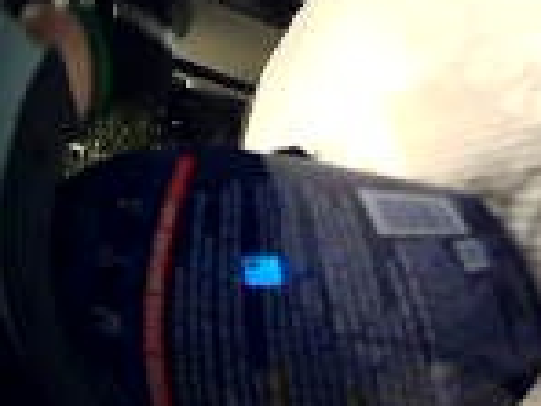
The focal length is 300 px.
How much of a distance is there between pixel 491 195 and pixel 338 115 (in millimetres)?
185

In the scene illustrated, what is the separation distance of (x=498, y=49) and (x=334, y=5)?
1.061ft

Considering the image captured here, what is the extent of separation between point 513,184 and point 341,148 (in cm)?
16.7

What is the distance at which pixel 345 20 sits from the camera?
11.86 inches

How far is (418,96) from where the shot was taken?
158 millimetres

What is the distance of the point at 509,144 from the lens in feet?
0.310

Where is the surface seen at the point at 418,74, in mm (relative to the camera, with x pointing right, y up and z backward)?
(89, 80, -160)

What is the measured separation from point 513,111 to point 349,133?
154 millimetres

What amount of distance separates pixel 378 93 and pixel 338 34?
153mm

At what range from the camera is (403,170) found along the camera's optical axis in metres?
0.166

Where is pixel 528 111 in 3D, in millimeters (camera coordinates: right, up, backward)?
(102, 35, -85)

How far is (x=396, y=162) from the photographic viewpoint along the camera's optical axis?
0.173m

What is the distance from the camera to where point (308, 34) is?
1.437 feet

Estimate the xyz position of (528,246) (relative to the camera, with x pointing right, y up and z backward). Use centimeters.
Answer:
(9.4, -2.4, -8.6)

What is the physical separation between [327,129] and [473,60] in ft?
0.581

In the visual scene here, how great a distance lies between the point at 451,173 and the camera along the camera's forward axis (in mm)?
128

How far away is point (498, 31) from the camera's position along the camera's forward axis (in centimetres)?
9.8

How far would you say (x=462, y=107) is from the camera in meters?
0.122
